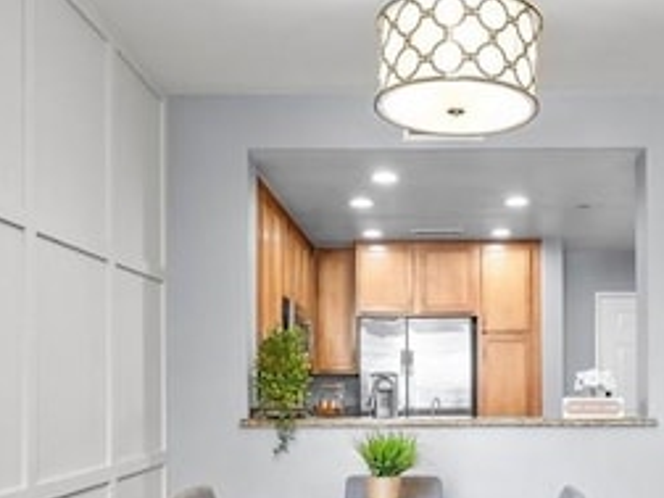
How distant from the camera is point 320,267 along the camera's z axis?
284 inches

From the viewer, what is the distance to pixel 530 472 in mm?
3808

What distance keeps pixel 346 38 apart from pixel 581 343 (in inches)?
199

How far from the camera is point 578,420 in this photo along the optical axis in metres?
3.80

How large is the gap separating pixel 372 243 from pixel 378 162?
101 inches

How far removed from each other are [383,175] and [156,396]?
1845 mm

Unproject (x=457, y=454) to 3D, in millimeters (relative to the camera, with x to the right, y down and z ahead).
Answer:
(617, 1008, 3874)

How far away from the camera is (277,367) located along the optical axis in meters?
3.93

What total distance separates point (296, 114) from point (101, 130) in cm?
111

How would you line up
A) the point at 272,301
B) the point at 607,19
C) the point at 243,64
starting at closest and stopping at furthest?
the point at 607,19 < the point at 243,64 < the point at 272,301

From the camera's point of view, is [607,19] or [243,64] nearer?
[607,19]

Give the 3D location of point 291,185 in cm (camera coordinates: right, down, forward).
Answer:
(-23, -37, 511)

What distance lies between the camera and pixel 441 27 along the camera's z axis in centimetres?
226

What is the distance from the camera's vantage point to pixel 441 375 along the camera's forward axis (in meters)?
6.69

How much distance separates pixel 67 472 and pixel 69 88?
4.40 feet

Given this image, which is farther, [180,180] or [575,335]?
[575,335]

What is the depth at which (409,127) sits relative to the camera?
8.36ft

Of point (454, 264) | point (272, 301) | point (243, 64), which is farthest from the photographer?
point (454, 264)

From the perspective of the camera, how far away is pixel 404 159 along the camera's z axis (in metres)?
4.44

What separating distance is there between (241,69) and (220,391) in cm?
150

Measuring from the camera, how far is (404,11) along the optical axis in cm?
234

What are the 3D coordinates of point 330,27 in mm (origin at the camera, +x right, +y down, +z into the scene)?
(11, -857, 3376)

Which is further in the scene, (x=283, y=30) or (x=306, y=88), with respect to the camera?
(x=306, y=88)
